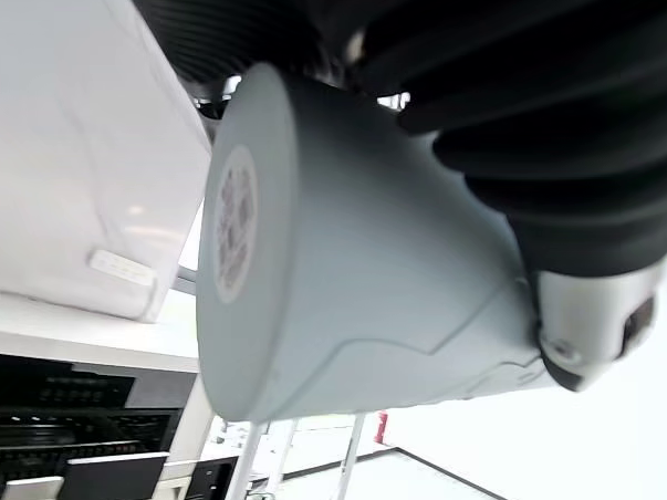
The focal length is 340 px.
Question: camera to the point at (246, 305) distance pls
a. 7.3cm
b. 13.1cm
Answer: a

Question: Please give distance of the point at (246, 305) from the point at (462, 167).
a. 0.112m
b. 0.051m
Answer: b

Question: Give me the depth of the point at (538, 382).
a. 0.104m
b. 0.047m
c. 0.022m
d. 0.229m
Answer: a

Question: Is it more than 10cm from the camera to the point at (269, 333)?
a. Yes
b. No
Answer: b

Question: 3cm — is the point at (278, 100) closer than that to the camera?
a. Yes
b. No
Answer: b

